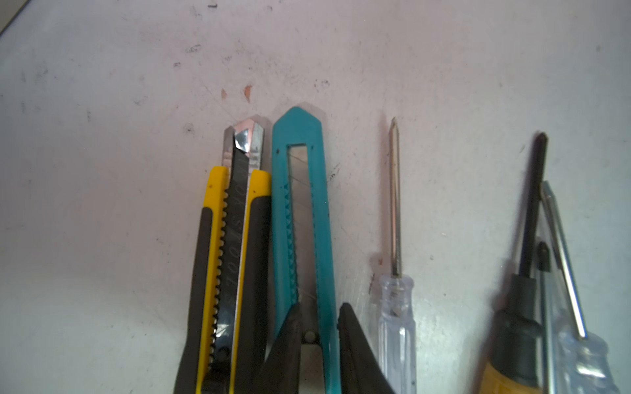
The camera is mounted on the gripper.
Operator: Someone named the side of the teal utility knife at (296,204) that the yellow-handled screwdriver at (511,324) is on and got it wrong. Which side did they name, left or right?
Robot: Left
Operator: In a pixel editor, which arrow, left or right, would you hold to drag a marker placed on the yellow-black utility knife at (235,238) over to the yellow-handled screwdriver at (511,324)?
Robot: Right
